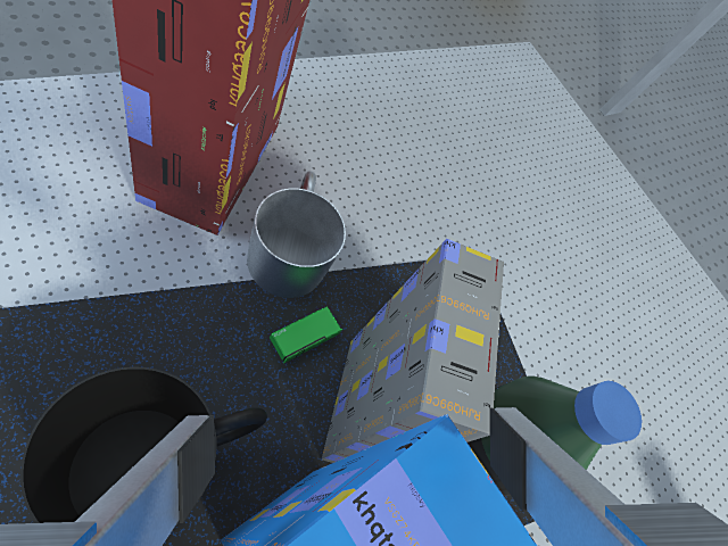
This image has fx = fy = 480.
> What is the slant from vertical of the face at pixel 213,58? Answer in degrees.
0
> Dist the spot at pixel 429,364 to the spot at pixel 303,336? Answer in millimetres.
184
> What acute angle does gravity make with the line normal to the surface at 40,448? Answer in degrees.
87
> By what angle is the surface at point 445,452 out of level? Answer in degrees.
0
